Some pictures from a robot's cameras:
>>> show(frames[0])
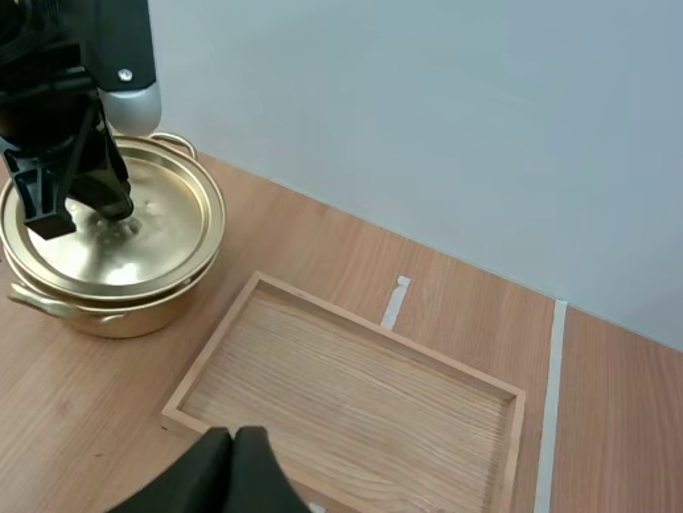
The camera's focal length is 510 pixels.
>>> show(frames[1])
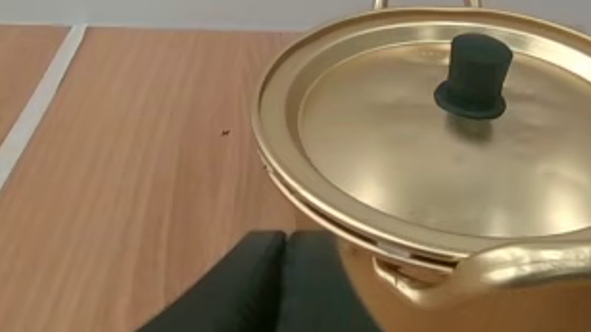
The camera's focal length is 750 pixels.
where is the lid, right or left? right
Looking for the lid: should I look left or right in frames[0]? left
